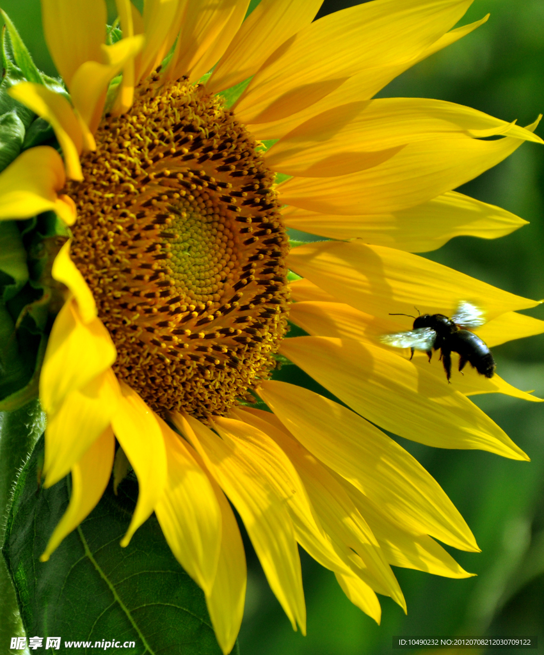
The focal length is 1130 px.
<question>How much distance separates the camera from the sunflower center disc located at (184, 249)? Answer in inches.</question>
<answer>10.6 inches</answer>
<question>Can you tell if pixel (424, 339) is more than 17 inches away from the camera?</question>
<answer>no</answer>
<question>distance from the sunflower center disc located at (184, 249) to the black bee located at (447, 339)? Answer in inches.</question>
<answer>2.7 inches</answer>
